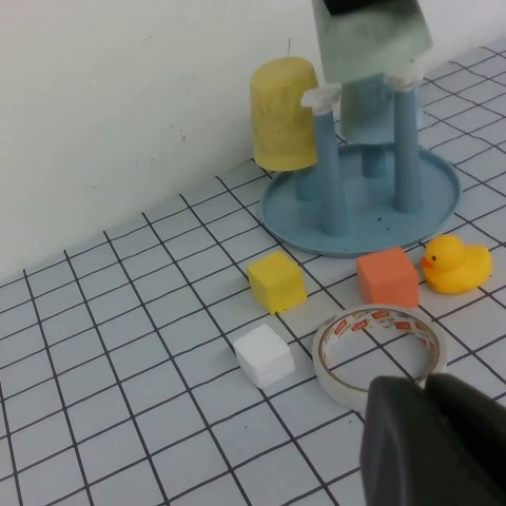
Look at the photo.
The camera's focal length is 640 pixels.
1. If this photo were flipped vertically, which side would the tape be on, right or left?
right
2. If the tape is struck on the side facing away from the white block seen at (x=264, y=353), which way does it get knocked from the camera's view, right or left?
left
